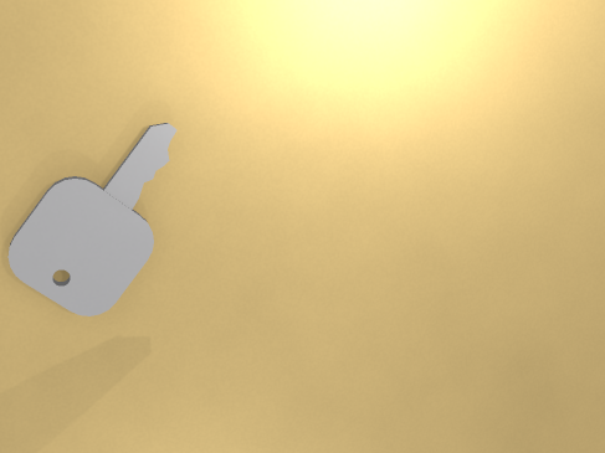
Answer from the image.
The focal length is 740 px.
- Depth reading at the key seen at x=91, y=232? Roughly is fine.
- Roughly 17 centimeters from the viewpoint.
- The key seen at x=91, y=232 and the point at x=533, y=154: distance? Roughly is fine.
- Around 12 centimeters, point to point.
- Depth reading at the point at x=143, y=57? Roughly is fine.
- The camera is 16 centimeters from the point at x=143, y=57.
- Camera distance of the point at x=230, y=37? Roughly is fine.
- Approximately 17 centimeters.
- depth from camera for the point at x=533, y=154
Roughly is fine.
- Depth: 20 centimeters.
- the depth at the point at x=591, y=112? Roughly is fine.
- It's 21 centimeters away.
